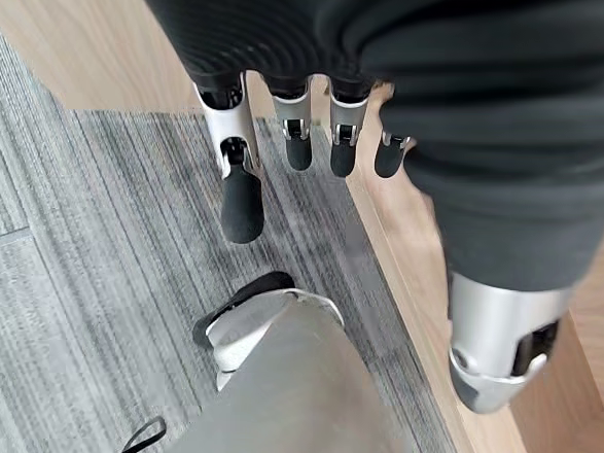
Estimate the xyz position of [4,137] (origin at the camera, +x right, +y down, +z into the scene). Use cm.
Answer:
(-43.6, -13.0, 50.5)

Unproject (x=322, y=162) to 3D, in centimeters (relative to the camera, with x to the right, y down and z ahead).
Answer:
(4.2, -12.5, 63.6)

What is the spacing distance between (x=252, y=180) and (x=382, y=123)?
0.210 ft

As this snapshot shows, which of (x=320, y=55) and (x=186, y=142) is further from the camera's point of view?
(x=186, y=142)

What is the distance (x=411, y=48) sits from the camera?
0.161 feet

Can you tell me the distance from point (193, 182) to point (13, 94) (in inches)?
11.10

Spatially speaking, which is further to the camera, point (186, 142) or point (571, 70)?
point (186, 142)

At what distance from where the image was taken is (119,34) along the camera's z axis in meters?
0.36

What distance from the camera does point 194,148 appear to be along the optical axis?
574mm

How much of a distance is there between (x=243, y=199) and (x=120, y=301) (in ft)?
1.59

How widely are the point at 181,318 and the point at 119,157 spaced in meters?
0.28

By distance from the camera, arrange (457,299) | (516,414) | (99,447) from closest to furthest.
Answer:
(457,299) → (99,447) → (516,414)

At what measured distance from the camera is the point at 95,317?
19.56 inches

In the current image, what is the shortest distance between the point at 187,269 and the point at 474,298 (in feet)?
1.74

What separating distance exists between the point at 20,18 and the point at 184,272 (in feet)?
1.16

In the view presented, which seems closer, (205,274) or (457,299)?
(457,299)

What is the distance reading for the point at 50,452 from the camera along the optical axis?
45.6 centimetres

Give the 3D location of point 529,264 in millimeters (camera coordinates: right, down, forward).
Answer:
(38, 6, 52)

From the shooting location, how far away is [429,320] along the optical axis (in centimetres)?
57.1

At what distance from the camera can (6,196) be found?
494 millimetres

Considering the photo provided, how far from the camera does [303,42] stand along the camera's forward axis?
0.07m

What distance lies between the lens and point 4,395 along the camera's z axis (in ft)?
1.49

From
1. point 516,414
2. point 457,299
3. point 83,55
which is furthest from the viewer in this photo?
point 516,414
